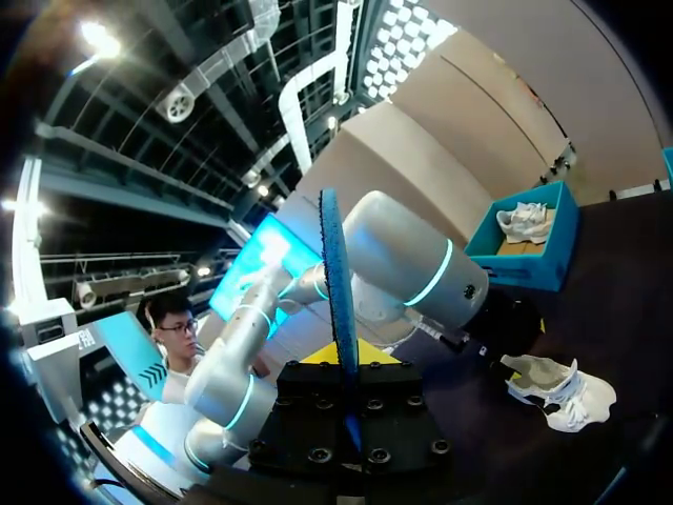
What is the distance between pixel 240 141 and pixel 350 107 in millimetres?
3483

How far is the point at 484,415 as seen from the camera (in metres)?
0.350

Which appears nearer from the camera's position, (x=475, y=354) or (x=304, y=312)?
(x=475, y=354)

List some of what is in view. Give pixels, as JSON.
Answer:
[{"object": "insole", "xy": [337, 274]}]

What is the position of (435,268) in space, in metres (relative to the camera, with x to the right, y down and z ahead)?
(0.089, 0.010, 0.221)

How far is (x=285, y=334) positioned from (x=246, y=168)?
5.634 metres

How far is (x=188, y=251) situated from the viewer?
18.513ft

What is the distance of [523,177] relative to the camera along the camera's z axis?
173.5 centimetres

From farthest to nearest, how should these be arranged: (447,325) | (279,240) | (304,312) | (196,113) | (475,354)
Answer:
1. (196,113)
2. (304,312)
3. (279,240)
4. (475,354)
5. (447,325)

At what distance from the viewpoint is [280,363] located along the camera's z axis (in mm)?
2175

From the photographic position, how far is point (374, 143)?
1.616 m

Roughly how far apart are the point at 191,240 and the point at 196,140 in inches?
130.60

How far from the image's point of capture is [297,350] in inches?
85.31

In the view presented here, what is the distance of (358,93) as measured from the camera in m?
5.457

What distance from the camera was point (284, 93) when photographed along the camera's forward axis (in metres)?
4.019

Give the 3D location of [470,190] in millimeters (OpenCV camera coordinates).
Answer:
(1169, -666, 1879)

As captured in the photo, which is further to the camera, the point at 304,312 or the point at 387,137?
the point at 304,312

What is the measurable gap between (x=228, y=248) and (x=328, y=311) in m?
6.367
